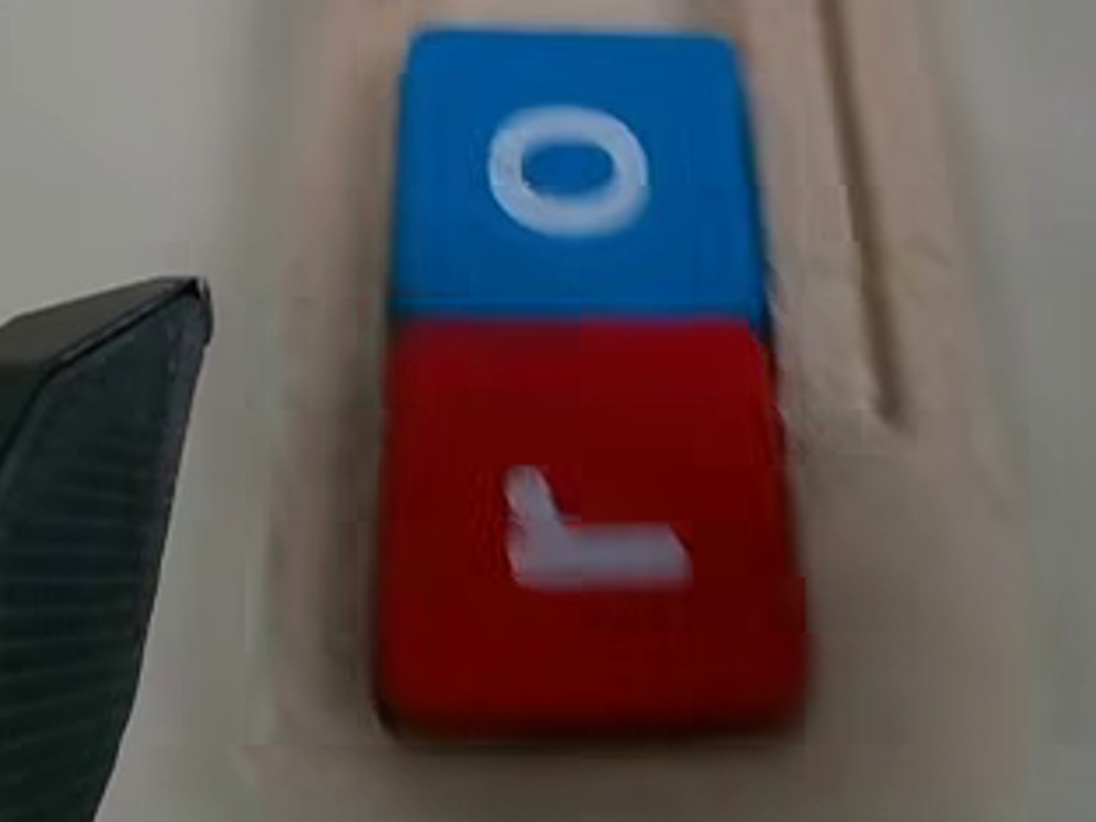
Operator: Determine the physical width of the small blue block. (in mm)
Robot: 30mm.
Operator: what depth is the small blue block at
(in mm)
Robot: 119mm.
